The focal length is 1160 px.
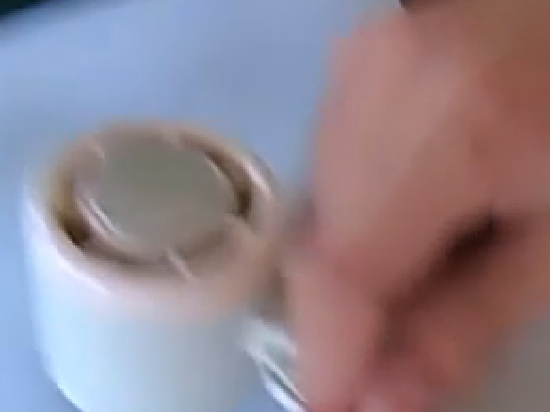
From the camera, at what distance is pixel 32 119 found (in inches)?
12.74

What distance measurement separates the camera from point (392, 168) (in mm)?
218

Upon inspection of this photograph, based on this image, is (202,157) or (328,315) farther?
(202,157)

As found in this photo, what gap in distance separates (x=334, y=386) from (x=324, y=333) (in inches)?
0.43

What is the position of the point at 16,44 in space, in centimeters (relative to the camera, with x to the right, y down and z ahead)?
(-7.4, -4.6, 33.1)

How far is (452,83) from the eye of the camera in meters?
0.221

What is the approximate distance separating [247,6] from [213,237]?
11.4 centimetres

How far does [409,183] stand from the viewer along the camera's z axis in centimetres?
21.9

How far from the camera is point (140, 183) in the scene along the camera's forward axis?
254 mm

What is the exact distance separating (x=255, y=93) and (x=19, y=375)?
102 mm

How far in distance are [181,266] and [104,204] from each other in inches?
0.88

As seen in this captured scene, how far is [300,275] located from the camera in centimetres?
22.4

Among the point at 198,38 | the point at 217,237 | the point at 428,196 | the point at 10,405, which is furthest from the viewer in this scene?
the point at 198,38

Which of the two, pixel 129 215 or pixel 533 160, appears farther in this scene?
pixel 129 215

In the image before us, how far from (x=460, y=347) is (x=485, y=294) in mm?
12

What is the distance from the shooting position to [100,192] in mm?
250

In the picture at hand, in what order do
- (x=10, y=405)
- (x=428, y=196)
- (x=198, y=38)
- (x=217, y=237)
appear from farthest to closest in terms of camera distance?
1. (x=198, y=38)
2. (x=10, y=405)
3. (x=217, y=237)
4. (x=428, y=196)

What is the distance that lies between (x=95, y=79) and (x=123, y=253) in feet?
0.330

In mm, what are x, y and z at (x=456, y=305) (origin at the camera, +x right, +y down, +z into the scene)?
(37, 20, 232)

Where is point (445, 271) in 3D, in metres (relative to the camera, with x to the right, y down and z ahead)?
(0.034, 0.013, 0.228)

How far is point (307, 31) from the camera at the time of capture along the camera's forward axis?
13.23 inches

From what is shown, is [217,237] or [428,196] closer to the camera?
[428,196]

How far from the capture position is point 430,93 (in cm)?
22.3
